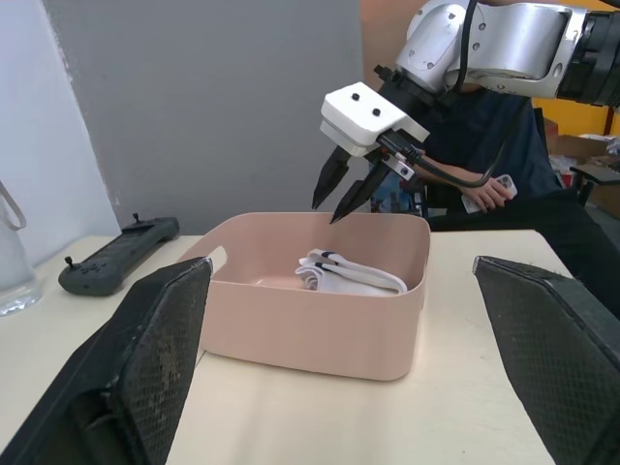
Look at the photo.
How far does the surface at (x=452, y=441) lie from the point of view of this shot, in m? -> about 0.276 m
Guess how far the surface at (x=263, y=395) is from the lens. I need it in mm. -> about 342 mm
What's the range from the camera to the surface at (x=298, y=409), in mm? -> about 326 mm
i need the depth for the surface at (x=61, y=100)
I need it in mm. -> about 729 mm
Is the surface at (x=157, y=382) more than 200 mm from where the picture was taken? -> no
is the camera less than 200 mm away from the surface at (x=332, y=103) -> no
